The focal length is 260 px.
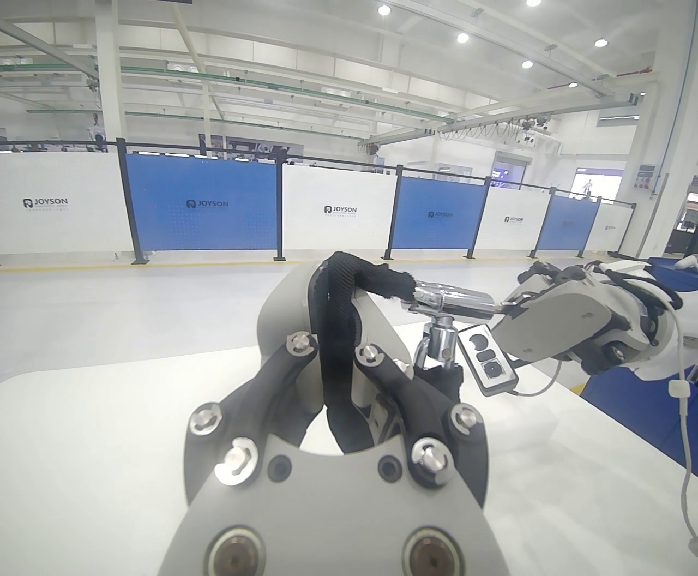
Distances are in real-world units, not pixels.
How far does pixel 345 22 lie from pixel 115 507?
17.980 feet

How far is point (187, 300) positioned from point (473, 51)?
224.93 inches

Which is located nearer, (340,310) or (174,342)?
(340,310)

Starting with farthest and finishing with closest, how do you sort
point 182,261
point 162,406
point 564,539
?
1. point 182,261
2. point 162,406
3. point 564,539

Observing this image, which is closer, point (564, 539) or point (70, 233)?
point (564, 539)

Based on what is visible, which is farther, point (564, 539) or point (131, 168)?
point (131, 168)

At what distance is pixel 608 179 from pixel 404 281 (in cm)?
724.5

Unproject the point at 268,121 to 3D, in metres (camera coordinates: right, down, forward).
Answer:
(-1.492, -3.520, 5.410)

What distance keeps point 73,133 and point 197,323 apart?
461.3 cm

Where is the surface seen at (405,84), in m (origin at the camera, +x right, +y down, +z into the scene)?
(1.350, -4.086, 5.074)

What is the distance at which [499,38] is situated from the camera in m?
3.45

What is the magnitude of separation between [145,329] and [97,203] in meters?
1.75

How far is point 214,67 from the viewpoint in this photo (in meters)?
4.20

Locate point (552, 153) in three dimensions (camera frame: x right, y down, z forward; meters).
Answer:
(4.758, -3.013, 5.503)

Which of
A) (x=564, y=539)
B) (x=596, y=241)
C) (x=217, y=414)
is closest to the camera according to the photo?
(x=217, y=414)

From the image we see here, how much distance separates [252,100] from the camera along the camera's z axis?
5.05 meters

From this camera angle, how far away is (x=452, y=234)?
3.63 metres

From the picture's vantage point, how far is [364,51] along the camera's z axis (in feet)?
13.47

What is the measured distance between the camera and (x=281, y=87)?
185.49 inches

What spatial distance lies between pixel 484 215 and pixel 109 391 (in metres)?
4.23

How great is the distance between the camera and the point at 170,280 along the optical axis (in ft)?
8.01

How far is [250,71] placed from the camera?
4.39 m

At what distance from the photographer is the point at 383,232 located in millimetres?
3449
